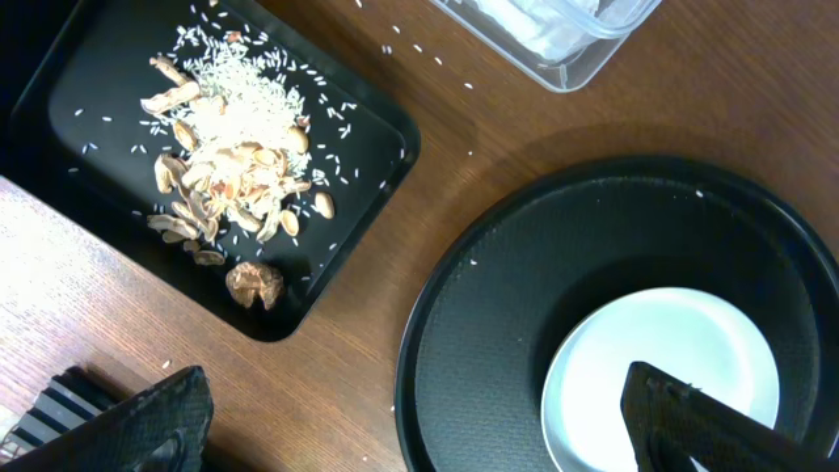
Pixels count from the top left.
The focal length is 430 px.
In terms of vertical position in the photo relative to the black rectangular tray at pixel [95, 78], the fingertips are further down.
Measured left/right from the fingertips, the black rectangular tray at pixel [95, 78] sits 23.6 cm left.
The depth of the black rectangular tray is 30.5 cm.
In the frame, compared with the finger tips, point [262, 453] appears lower.
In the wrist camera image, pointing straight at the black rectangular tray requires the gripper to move up.
